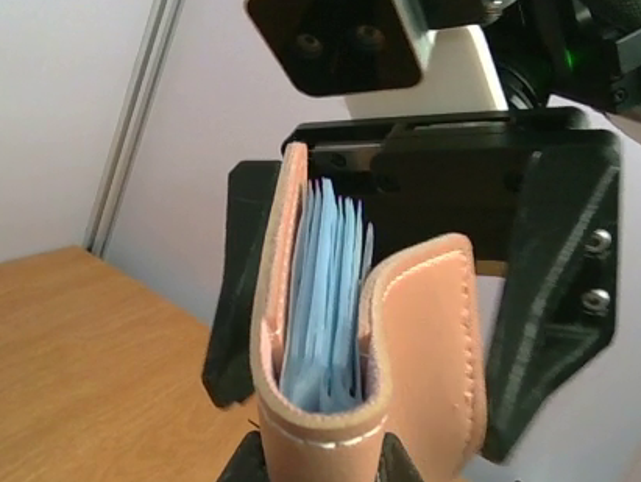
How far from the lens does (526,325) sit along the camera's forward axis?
14.2 centimetres

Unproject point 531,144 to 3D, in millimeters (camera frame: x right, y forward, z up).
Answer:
(60, 174, 27)

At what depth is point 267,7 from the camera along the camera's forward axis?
0.161m

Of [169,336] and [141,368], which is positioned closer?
[141,368]

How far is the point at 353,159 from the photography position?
0.204m

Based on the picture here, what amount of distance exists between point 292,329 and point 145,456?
0.587 metres

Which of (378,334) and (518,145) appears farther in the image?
(518,145)

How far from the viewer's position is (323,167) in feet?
0.689

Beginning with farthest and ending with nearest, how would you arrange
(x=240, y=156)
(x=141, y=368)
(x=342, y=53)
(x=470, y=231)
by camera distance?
(x=240, y=156) → (x=141, y=368) → (x=470, y=231) → (x=342, y=53)

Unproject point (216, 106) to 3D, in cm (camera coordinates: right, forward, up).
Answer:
(-15.0, 88.0, 19.3)

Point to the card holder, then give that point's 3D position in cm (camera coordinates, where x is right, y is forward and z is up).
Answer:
[423, 350], at (2.0, 11.9, -2.1)

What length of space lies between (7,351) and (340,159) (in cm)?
59.6

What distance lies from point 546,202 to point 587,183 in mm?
11

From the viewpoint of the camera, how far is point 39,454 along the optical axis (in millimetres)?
555

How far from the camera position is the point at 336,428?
0.207ft

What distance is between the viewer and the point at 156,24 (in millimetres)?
868

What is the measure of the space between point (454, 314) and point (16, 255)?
848mm

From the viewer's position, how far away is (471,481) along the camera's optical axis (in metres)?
0.836
